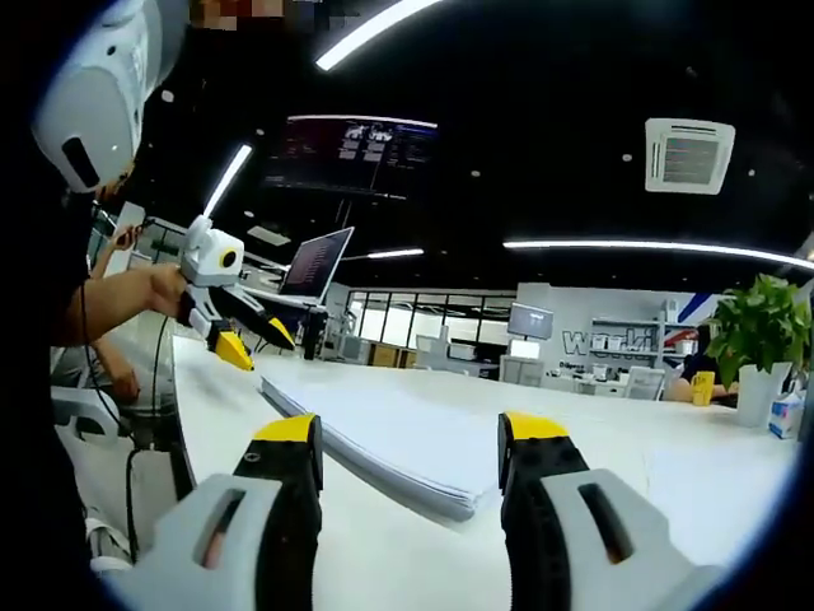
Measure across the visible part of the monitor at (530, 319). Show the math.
True size ≈ 37.1 cm
Opposite edges: (528, 337), (533, 306)
Size in pixels = √((533 − 528)² + (337 − 306)²) = 31 px
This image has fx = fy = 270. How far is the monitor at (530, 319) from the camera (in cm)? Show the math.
Distance from the camera = focal length × true size / size in pixels = 270 × 37.1 / 31 = 323.1 cm
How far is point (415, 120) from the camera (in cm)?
78.6
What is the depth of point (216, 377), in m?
0.286
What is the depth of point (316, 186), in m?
0.787
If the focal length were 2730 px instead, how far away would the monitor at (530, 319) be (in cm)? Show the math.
Distance from the camera = focal length × true size / size in pixels = 2730 × 37.1 / 31 = 3267.2 cm
